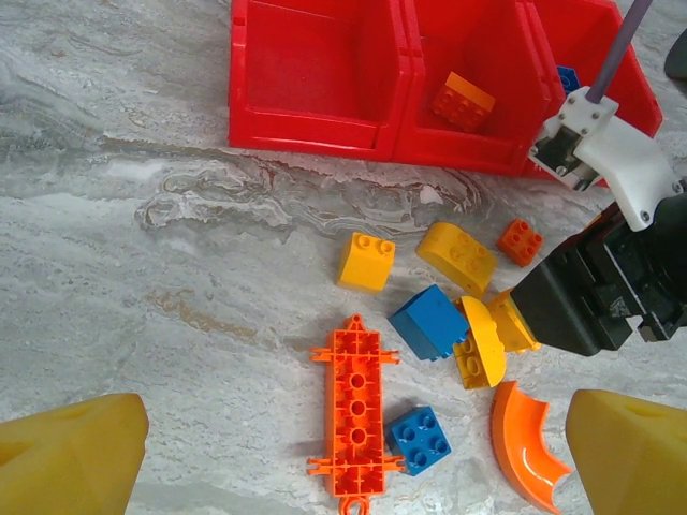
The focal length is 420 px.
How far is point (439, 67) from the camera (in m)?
0.411
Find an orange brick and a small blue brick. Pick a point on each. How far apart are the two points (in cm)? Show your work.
Orange brick: pixel (464, 102), depth ≈ 36.4 cm
Small blue brick: pixel (419, 440), depth ≈ 26.5 cm
Difference across the image ≈ 25.7 cm
Depth difference = 36.4 − 26.5 = 9.9 cm
Distance = √(difference across the image² + depth difference²) = √(25.7² + 9.9²) = 27.5 cm
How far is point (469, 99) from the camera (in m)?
0.363
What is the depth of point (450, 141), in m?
0.326
